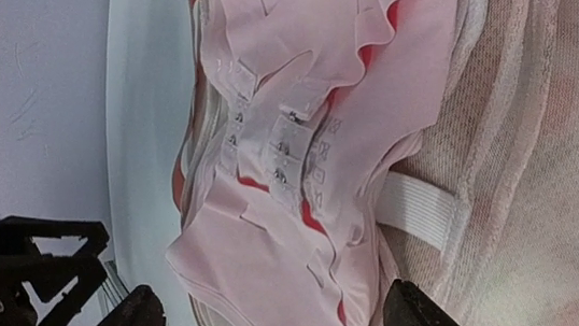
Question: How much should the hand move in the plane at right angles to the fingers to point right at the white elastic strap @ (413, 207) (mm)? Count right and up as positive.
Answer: (48, 7)

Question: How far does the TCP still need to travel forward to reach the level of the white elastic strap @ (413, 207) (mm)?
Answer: 32

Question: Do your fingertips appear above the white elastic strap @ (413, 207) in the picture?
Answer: no

